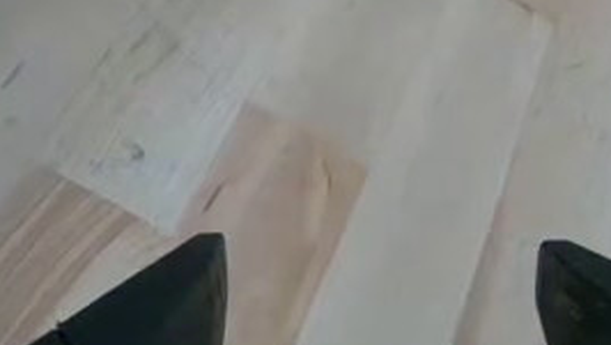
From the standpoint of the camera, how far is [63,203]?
0.199 meters

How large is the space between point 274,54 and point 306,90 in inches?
0.61

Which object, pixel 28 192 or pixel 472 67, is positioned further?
pixel 472 67

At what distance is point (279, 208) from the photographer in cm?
21.9

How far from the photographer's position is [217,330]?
3.88 inches

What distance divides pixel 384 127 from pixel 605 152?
8.7cm

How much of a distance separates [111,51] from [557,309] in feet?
0.517

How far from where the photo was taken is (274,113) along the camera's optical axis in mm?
228

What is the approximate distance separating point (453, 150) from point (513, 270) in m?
0.043

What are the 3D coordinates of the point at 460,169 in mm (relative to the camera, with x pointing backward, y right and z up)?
(-242, 51, 1)

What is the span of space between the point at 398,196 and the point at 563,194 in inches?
2.48

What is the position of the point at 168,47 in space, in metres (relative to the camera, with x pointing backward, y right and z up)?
(-0.223, -0.041, 0.038)

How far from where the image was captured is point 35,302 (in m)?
0.189

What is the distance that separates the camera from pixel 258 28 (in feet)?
0.773

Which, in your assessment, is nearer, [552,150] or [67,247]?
[67,247]

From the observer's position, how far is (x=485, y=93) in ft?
0.841

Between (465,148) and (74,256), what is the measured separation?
0.127 m

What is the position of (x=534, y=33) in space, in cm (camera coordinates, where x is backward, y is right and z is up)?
(-27.3, 8.5, 5.2)

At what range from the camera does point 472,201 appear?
240 millimetres

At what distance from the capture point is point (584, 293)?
0.298ft
